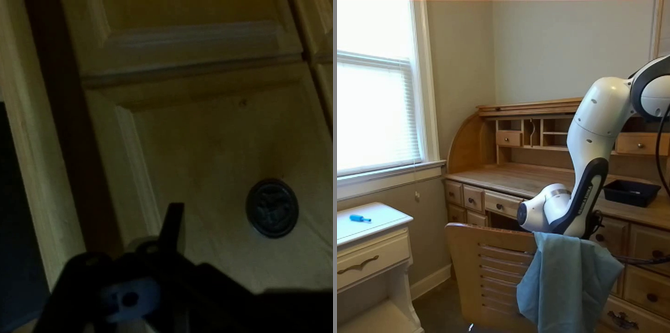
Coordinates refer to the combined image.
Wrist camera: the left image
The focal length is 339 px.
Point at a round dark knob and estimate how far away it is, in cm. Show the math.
Position in the image: (272, 208)
Endpoints: (251, 187), (293, 228)
Apparent size = sqrt((293 - 251)^2 + (228 - 187)^2) = 59 px
Actual size ≈ 2.9 cm
Distance = focal length * actual size / apparent size = 339 * 2.9 / 59 = 16.7 cm
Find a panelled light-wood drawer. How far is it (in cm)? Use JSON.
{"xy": [202, 161], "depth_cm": 18.3}
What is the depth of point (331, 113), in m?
0.226
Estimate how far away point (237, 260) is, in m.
0.186
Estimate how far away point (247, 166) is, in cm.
19.3
